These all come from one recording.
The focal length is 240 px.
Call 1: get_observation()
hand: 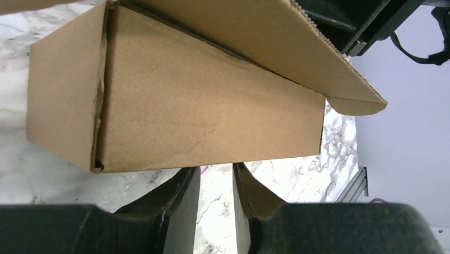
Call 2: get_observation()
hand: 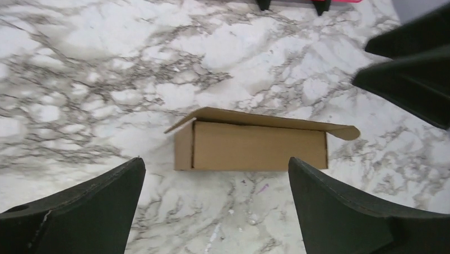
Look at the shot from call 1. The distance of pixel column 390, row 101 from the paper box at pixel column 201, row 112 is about 67.6 cm.
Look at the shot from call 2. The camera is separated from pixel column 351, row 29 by 55.8 cm.
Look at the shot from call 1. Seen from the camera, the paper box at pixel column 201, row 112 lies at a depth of 9.8 cm.
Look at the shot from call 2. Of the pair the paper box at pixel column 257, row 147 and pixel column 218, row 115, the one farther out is the paper box at pixel column 257, row 147.
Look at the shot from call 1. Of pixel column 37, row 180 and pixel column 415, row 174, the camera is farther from pixel column 415, row 174.
